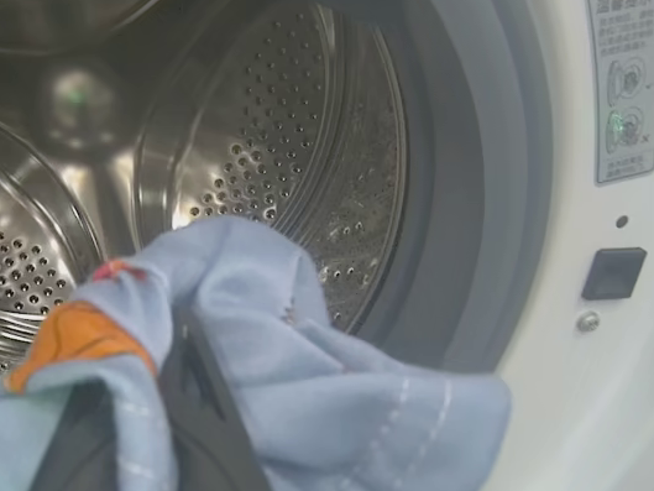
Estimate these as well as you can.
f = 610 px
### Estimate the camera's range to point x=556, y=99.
22.2 centimetres, roughly.

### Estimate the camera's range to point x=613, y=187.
24.7 centimetres, roughly.

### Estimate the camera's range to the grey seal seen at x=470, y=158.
22.4 centimetres, roughly.

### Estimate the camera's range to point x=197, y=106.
48.2 centimetres, roughly.

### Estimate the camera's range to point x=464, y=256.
24.3 centimetres, roughly.

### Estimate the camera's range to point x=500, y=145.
21.8 centimetres, roughly.

